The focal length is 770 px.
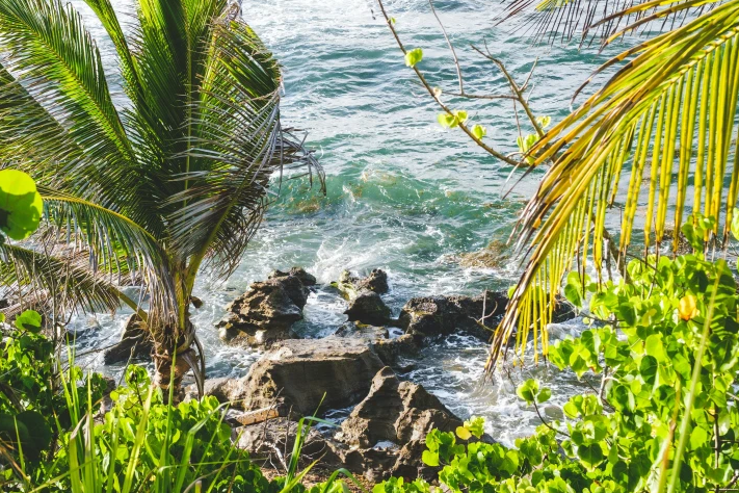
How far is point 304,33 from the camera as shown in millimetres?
25053

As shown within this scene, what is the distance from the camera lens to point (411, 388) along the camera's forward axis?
7.49 m

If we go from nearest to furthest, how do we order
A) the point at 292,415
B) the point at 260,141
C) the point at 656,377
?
the point at 656,377 → the point at 260,141 → the point at 292,415

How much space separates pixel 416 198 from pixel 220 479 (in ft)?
41.6

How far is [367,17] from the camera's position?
2660cm

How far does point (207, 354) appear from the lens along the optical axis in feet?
35.1

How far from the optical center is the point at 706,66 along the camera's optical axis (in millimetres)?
2378

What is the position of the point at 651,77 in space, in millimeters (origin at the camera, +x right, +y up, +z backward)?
(824, 495, -2255)

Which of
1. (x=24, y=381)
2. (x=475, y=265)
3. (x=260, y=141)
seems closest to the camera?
(x=24, y=381)

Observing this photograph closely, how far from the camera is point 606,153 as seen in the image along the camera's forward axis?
2246mm

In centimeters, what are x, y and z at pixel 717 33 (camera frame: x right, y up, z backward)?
(103, 63, -227)

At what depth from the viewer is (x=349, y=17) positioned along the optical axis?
26.8 m

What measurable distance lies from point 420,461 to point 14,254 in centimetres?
379

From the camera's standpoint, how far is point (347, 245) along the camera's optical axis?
13841mm

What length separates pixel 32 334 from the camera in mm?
3437

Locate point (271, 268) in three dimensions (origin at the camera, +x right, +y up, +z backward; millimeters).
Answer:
(-1660, -379, -13040)

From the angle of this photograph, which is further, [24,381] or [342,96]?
[342,96]

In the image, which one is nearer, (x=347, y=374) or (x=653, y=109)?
(x=653, y=109)

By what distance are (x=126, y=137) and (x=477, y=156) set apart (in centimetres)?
1115

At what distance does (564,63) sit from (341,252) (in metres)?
10.5

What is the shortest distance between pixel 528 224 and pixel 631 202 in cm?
44

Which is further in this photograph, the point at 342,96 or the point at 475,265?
the point at 342,96

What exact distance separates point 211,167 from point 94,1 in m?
1.69
